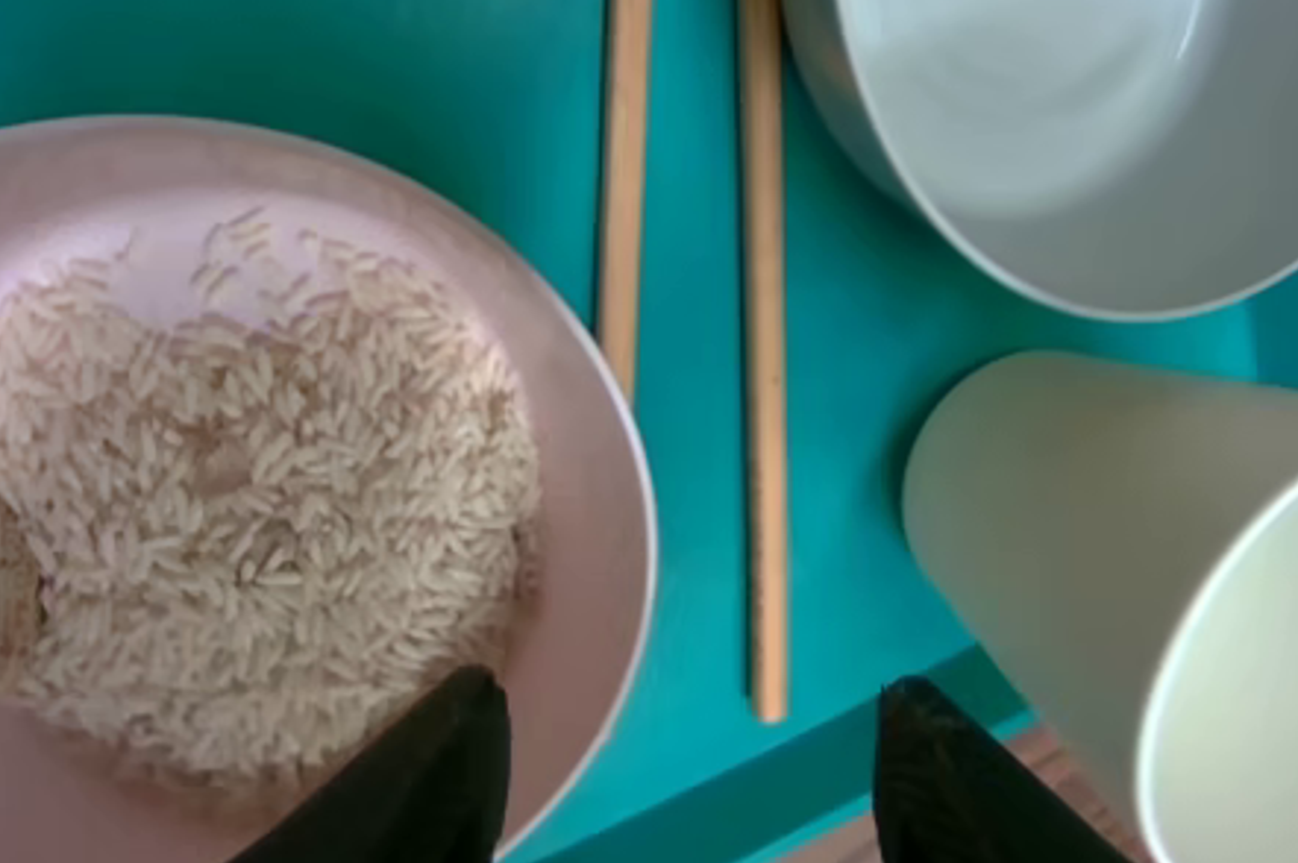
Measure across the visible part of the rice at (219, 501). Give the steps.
True span ≈ 8.2 cm
Edge pixels: (41, 619), (482, 329)
Span in pixels = √((482 - 41)² + (619 - 329)²) = 528 px
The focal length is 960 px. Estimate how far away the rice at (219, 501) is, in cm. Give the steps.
Distance = focal length × true span / span in pixels = 960 × 8.2 / 528 = 14.9 cm
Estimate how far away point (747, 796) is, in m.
0.208
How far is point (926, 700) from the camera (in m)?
0.085
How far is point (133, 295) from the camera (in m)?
0.142
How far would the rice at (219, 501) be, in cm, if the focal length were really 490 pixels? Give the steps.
Distance = focal length × true span / span in pixels = 490 × 8.2 / 528 = 7.6 cm
